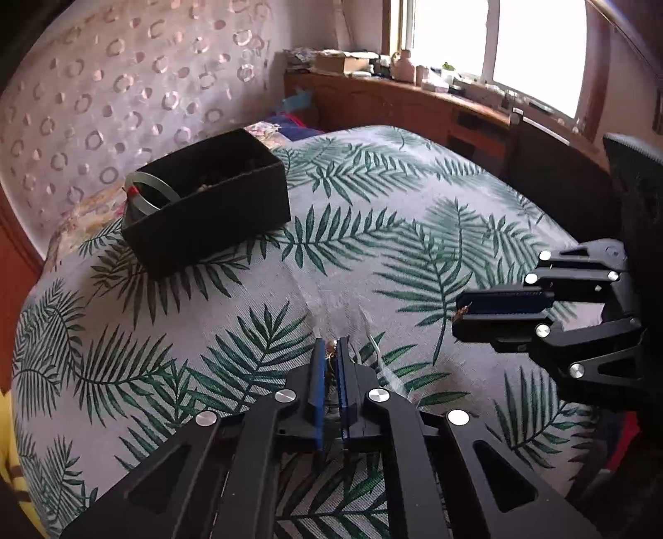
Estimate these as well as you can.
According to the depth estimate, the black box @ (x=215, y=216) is 16.3 centimeters from the camera.
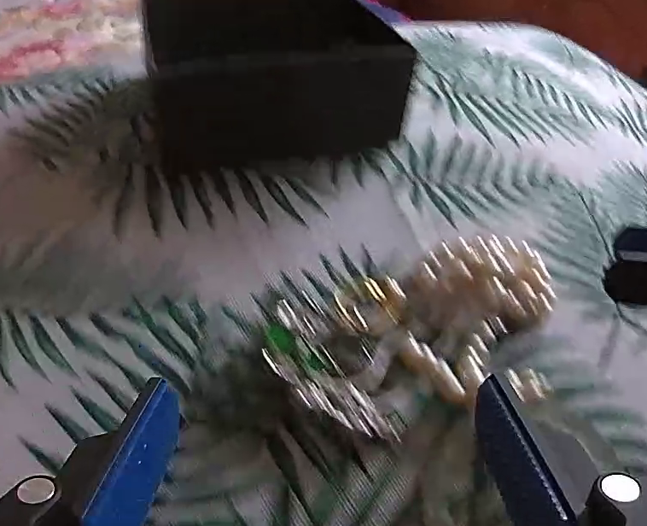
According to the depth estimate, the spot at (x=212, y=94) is 21.3 centimeters from the camera.
